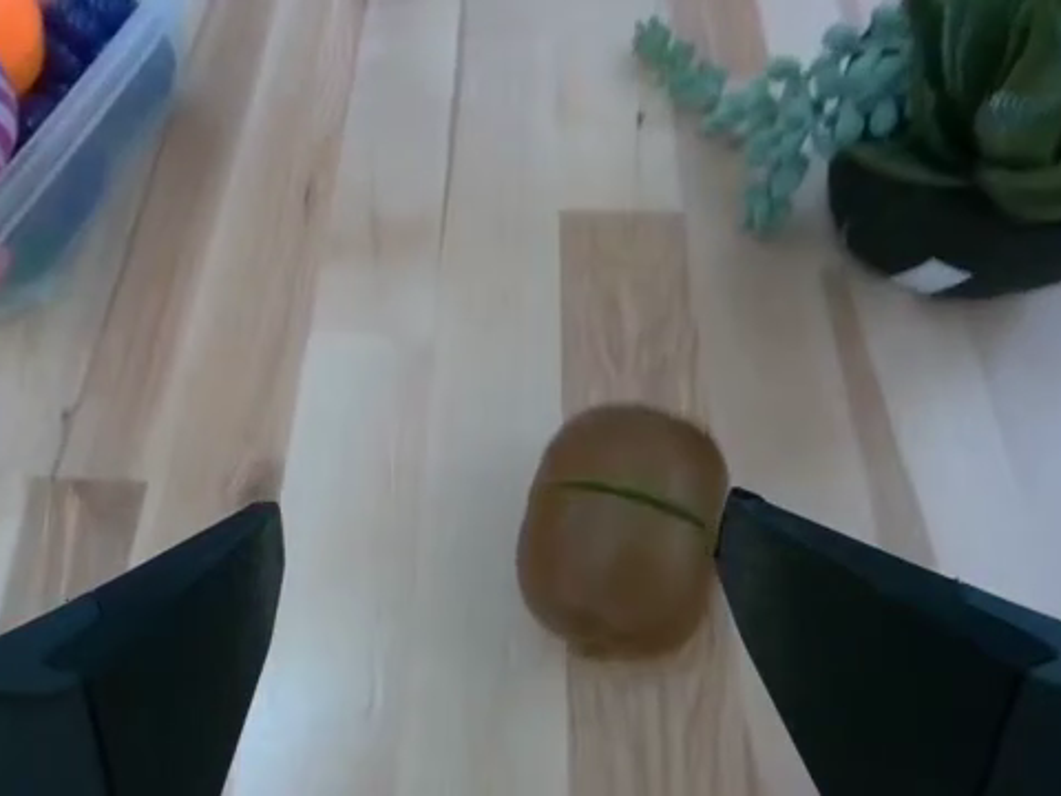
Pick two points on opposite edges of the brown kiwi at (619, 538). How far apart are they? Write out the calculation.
Real size ≈ 6.4 cm
Opposite edges: (599, 655), (642, 405)
Apparent size = √((642 - 599)² + (655 - 405)²) = 254 px
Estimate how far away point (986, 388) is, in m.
0.226
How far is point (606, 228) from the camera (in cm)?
26.4
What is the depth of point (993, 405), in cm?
22.3
